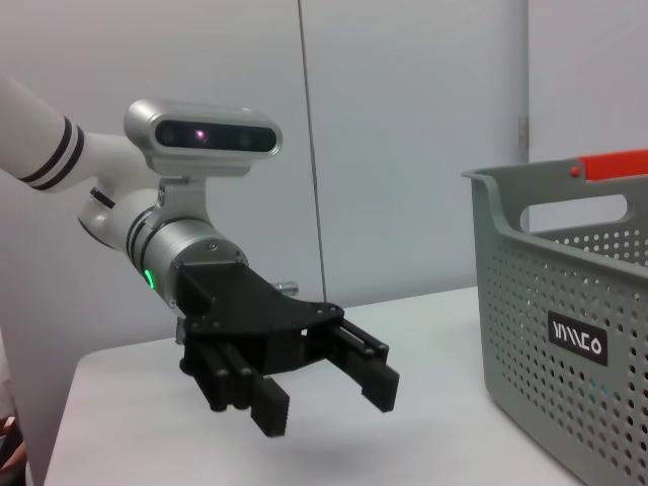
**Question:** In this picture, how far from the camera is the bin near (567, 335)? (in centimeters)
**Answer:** 39.1 centimeters

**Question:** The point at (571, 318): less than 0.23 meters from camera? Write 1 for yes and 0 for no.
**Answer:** 0

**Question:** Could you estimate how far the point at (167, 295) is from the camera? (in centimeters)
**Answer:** 42.1 centimeters

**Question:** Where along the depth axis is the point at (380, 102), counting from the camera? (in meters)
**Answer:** 0.811 meters

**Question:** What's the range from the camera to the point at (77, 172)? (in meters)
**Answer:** 0.520 meters

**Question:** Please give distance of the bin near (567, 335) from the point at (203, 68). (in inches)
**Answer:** 21.5 inches

